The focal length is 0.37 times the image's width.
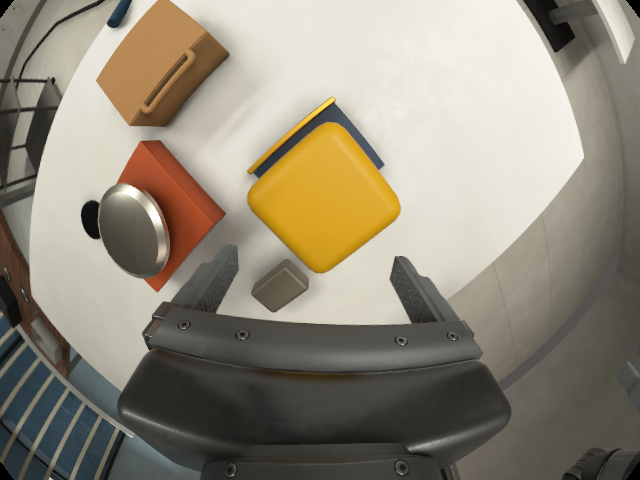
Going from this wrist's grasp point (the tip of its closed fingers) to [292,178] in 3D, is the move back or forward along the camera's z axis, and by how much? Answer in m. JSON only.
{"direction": "back", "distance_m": 0.072}

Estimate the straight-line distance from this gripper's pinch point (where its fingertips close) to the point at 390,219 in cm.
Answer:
7.6

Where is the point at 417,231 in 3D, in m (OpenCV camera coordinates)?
(0.167, -0.015, 0.379)

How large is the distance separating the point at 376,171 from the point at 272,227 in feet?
0.17

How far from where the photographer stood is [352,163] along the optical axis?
0.09m

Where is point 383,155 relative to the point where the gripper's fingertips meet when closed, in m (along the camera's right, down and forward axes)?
(0.099, -0.144, 0.168)

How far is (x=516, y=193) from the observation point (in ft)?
1.16

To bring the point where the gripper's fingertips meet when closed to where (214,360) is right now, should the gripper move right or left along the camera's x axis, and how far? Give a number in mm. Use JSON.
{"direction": "left", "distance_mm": 27}

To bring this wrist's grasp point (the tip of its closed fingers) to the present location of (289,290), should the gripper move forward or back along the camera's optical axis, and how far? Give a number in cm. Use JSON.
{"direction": "forward", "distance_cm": 21.3}

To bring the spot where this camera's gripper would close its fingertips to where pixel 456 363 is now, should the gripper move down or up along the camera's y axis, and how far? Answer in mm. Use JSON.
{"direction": "down", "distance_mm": 23}

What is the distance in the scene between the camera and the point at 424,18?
235 mm

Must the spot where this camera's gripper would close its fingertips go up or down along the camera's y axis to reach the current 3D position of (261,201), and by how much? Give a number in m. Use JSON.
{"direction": "up", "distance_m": 0.033}

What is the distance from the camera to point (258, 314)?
43.9 centimetres

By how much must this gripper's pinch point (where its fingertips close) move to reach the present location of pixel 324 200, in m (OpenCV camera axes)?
(0.005, -0.033, -0.068)

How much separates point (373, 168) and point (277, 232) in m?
0.05

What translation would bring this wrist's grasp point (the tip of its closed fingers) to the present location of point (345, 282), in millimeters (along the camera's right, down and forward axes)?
(48, 60, 250)

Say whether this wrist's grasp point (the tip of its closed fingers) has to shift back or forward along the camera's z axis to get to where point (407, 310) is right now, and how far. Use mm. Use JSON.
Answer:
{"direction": "back", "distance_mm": 32}

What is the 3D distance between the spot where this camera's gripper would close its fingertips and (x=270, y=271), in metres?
0.24

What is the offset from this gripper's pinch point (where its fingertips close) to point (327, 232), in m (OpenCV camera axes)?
(0.006, -0.020, -0.062)

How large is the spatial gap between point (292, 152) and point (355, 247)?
5.0cm
